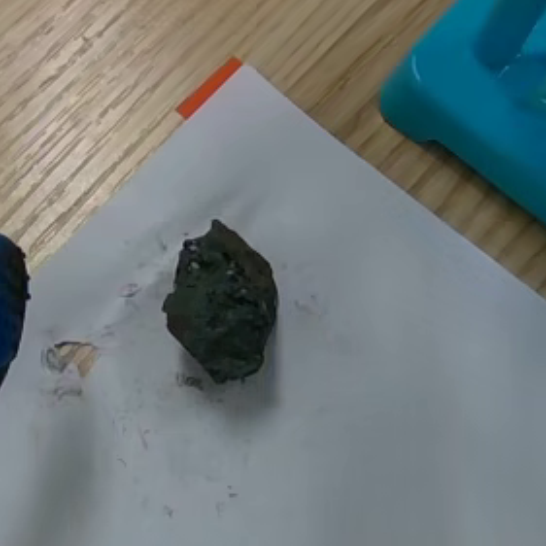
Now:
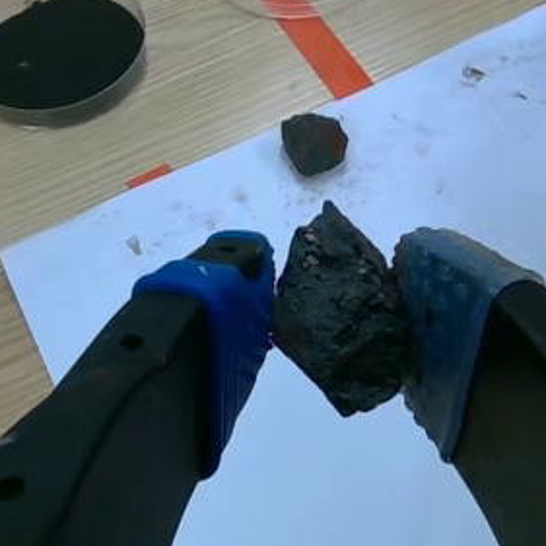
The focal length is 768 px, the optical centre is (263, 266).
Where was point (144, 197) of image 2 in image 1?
out of view
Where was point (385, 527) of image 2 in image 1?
out of view
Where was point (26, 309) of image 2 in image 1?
out of view
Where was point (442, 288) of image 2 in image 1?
on the gripper
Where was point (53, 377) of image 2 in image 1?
out of view
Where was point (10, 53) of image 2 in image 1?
out of view
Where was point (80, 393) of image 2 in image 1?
on the gripper
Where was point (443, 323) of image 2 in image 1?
on the gripper
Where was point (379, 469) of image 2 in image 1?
out of view
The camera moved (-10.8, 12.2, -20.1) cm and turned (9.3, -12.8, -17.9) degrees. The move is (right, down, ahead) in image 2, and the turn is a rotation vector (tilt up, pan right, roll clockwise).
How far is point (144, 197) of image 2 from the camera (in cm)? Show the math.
Same point in image 1: out of view, so can't triangulate
Depth by eye ≈ 32.0 cm
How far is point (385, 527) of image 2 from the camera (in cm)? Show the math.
Same point in image 1: out of view, so can't triangulate
Depth by eye ≈ 25.6 cm
